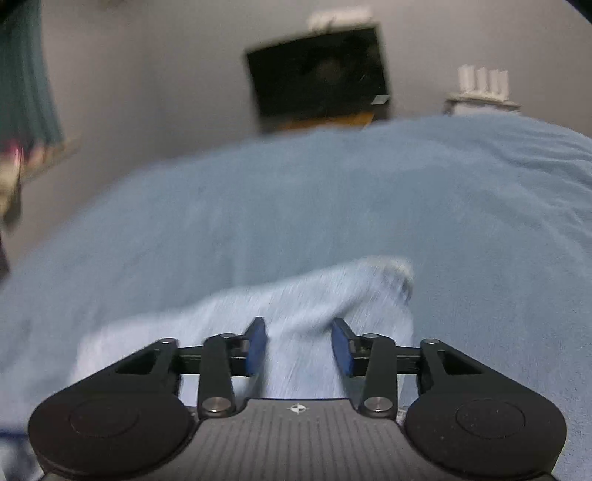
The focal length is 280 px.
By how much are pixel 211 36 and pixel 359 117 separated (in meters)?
1.273

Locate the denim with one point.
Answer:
[303,296]

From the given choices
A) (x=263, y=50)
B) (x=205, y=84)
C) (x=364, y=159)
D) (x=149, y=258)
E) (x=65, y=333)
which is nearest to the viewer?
(x=65, y=333)

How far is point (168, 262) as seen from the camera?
1.097ft

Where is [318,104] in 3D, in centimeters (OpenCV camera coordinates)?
(12.0, -93.3, 148.2)

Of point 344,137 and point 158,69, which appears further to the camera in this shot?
point 158,69

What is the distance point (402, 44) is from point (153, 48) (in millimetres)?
1925

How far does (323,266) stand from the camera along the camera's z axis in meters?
0.268

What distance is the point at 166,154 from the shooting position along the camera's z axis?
2.163 metres

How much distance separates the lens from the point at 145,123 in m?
1.948

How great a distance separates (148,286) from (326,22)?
183.3 cm

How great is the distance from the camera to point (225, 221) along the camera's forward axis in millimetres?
403

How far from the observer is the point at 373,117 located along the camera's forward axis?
4.787 feet

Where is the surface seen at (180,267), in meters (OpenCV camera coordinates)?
(-0.145, 0.010, 0.319)

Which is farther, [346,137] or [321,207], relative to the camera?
[346,137]

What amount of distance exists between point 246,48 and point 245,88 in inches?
12.44

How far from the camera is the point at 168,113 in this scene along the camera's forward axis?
1.918 metres

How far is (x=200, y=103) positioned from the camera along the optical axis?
1814mm
